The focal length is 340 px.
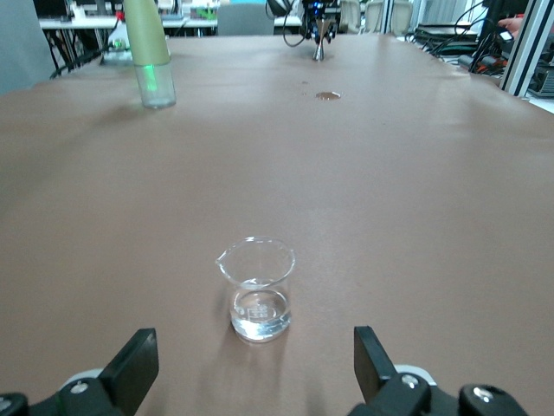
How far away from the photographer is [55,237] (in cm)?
34.6

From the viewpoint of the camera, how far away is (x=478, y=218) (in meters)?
0.361

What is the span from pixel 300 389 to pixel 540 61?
35.51 inches

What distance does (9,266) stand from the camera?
12.19 inches

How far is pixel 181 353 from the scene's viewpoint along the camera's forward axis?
23.4cm

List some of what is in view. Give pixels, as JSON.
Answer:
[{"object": "clear glass beaker", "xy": [256, 290]}]

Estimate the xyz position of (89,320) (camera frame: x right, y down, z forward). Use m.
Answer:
(-0.147, 0.086, 0.258)

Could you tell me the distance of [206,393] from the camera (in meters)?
0.211

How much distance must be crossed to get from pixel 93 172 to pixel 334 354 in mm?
406

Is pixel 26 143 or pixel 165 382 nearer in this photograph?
pixel 165 382

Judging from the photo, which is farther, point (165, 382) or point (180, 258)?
point (180, 258)

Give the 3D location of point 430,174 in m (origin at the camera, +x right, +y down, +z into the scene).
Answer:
(0.203, -0.046, 0.446)

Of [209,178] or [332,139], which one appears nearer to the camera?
[209,178]

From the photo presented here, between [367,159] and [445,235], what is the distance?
7.17 inches

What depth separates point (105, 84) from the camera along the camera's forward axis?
2.921ft

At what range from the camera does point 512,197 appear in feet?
1.302

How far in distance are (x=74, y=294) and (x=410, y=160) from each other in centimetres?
43.9

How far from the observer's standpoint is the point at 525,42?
2.187ft
